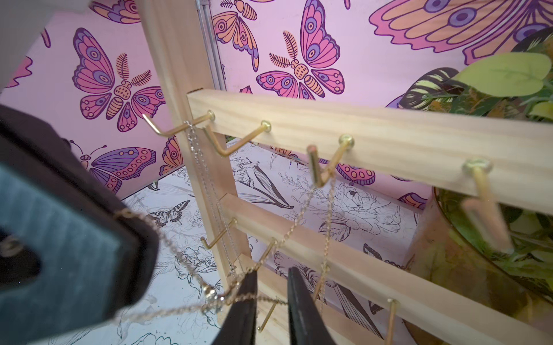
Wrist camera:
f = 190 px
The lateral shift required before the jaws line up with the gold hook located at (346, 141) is 2.9 centimetres to the right.
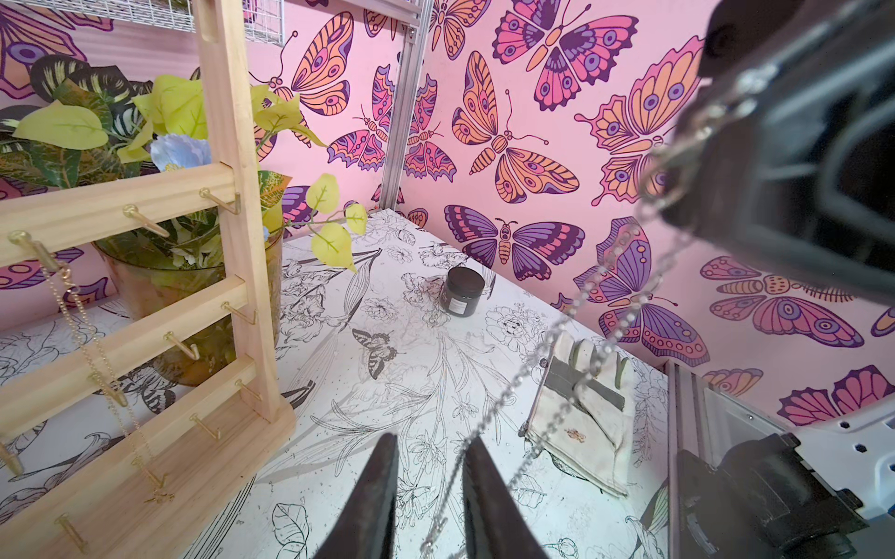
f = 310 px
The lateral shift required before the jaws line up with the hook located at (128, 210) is 16.1 centimetres to the left.
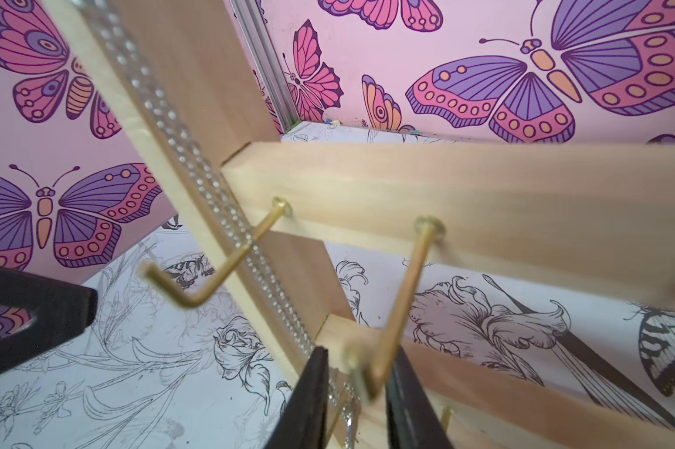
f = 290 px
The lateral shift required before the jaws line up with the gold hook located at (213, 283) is 3.6 centimetres to the left.
